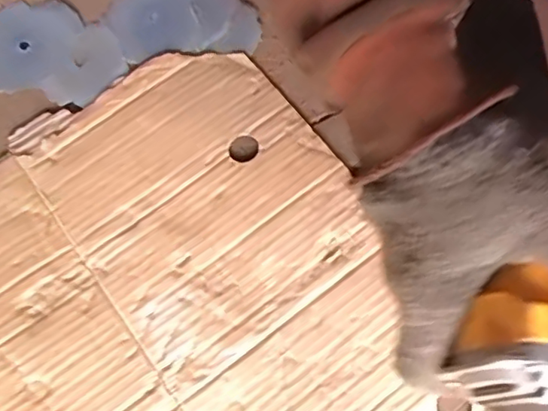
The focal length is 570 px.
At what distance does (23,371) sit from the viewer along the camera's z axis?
0.42 meters

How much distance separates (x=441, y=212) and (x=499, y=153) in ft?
0.11

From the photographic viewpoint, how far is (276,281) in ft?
1.47

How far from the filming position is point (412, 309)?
25.3 centimetres

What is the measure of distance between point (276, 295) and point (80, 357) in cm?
15.4

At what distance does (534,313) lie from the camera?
0.751ft

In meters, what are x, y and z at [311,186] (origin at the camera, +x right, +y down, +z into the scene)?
(0.031, -0.016, 0.473)

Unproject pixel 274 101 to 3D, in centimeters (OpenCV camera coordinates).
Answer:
(0.0, -9.0, 50.0)

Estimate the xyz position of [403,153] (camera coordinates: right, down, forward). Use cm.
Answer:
(5.7, -2.2, 24.8)

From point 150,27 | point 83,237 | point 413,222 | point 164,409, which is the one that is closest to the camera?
point 413,222

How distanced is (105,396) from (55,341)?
0.06 m

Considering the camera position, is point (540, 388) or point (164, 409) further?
point (164, 409)

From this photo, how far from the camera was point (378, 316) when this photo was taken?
1.434 ft

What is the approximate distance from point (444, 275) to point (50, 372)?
0.31 metres

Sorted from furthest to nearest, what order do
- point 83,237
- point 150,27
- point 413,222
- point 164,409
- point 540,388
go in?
point 150,27 > point 83,237 > point 164,409 > point 413,222 > point 540,388

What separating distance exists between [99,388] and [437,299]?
282mm

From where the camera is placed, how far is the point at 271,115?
49.5 cm

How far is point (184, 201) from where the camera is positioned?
47.3cm

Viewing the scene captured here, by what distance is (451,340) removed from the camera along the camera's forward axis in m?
0.26

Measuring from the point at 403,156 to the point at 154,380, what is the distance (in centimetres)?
27.4

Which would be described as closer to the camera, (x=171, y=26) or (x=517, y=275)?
(x=517, y=275)

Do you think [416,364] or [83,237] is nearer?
[416,364]

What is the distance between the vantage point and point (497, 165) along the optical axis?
235mm
